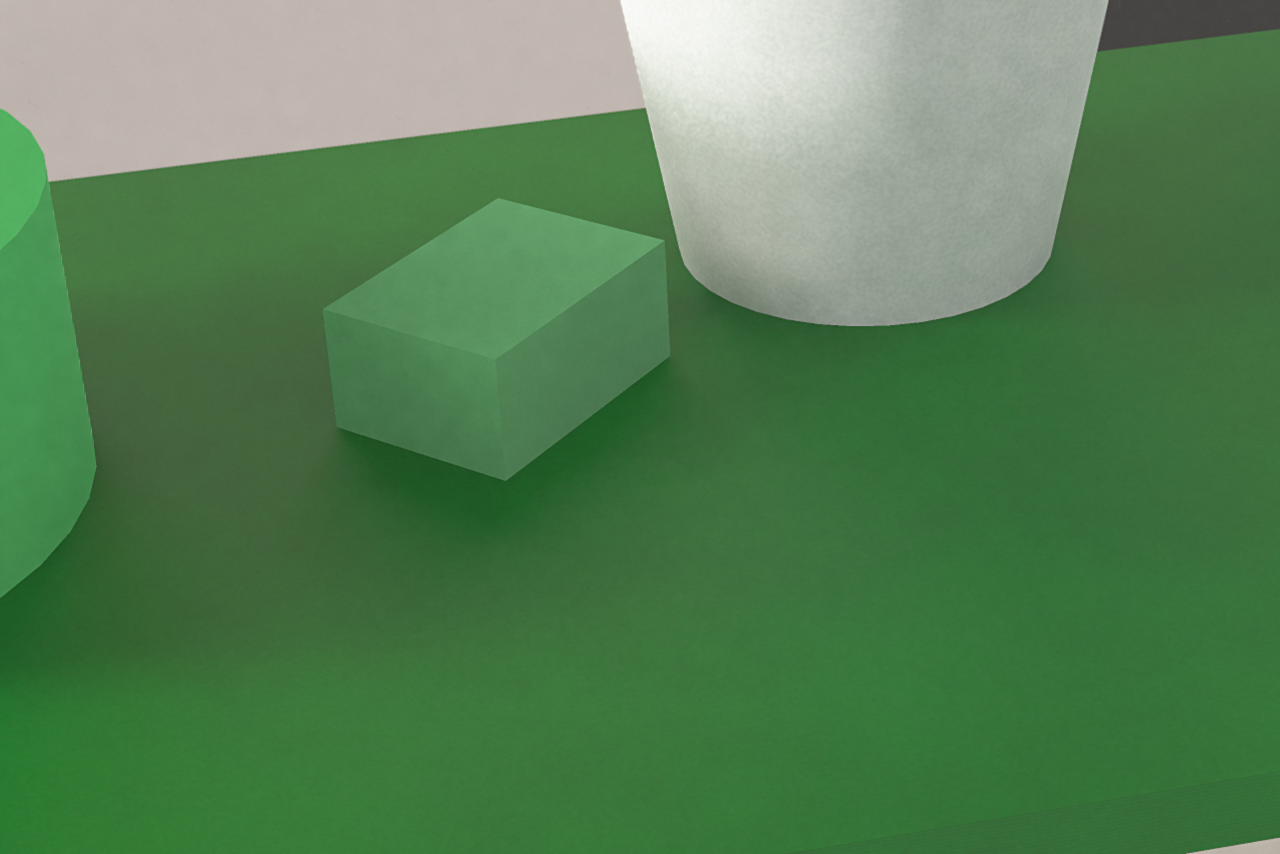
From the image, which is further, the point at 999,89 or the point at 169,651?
the point at 999,89

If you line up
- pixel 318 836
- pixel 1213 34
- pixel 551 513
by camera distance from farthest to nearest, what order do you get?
1. pixel 1213 34
2. pixel 551 513
3. pixel 318 836

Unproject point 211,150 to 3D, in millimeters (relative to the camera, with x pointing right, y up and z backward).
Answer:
(-466, 300, -2909)

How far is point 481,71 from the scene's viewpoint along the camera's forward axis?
3067mm

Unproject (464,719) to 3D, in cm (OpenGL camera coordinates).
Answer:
(-2.3, -3.8, -34.6)

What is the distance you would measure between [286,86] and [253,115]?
0.084 m

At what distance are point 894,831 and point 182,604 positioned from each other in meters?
0.109

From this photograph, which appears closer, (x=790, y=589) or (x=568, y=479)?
(x=790, y=589)

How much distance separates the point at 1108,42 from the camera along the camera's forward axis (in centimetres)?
87.7

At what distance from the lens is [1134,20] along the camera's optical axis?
864 millimetres

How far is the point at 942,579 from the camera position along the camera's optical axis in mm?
369

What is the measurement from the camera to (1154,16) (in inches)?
33.63

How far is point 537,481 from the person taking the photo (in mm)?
396

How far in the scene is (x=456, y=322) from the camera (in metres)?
0.397

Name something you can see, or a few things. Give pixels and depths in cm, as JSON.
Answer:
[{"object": "block", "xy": [498, 336], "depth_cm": 39.3}]

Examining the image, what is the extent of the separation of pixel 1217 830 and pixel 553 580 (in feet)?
0.320

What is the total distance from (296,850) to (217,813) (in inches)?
0.52

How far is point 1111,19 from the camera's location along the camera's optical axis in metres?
0.875
